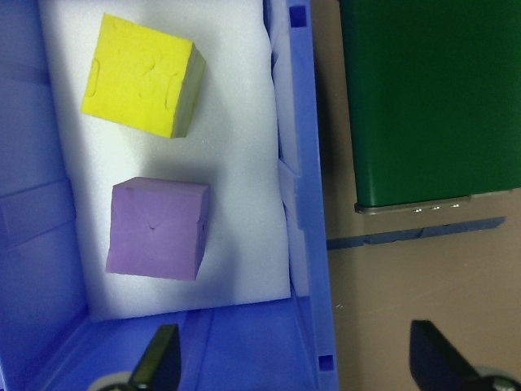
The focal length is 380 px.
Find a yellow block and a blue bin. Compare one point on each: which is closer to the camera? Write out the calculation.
Yellow block: pixel (147, 71), depth ≈ 23.6 cm
Blue bin: pixel (273, 345), depth ≈ 27.3 cm
Depths: 23.6 < 27.3
Closer to the camera: yellow block
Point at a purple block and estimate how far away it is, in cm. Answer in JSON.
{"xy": [159, 216], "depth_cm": 25.1}
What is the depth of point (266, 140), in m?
0.304
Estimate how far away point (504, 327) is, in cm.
37.5
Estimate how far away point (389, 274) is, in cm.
36.4
